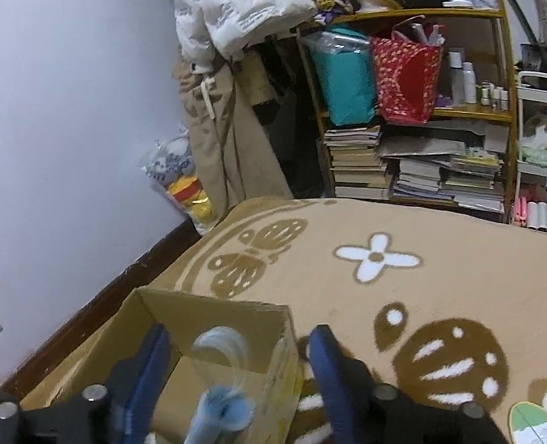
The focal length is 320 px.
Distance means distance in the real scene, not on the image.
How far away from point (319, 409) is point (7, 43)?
1.274 meters

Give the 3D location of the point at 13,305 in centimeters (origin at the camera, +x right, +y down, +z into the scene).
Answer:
(-88.2, 26.8, 77.8)

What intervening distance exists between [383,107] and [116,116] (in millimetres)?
924

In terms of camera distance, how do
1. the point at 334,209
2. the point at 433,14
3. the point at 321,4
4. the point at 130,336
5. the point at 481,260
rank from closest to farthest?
the point at 130,336, the point at 481,260, the point at 334,209, the point at 433,14, the point at 321,4

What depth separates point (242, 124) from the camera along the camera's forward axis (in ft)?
3.482

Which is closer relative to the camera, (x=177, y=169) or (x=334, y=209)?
(x=334, y=209)

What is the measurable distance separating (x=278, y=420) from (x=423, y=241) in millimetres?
298

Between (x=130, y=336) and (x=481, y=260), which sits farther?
(x=481, y=260)

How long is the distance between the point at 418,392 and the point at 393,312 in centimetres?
9.4

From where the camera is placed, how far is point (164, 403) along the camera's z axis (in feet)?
0.854

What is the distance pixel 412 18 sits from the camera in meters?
0.681

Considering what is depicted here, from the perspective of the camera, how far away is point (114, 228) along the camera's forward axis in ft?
3.583

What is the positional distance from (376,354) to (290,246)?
0.717 feet

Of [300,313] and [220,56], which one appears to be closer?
[300,313]

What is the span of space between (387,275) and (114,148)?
3.480ft

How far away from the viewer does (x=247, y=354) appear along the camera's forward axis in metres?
0.258

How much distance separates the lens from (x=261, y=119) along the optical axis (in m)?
1.119

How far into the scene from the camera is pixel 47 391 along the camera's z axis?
0.303 meters

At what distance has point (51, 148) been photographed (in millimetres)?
858

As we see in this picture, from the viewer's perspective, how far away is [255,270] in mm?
429

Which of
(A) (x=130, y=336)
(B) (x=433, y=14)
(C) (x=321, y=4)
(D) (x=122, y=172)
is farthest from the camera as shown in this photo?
(D) (x=122, y=172)

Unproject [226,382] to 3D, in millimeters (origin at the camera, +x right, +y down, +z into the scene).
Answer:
(-42, 154, 272)

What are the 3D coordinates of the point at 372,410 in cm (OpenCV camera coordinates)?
(2.7, 4.8, 6.9)
